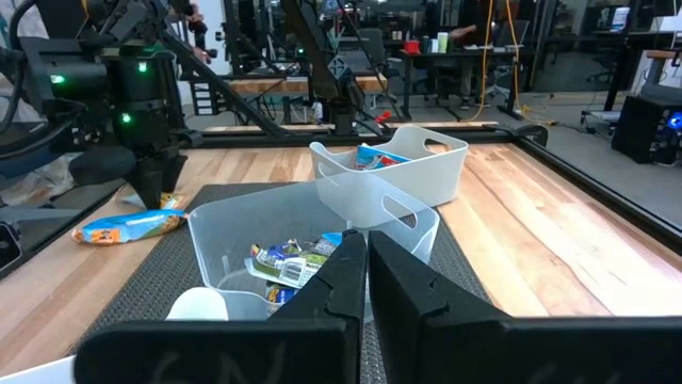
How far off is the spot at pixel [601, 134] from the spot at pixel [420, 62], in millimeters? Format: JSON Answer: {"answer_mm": 1801}
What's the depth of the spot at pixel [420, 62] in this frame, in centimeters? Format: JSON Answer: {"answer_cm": 316.5}
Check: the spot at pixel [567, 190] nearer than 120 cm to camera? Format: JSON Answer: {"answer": true}
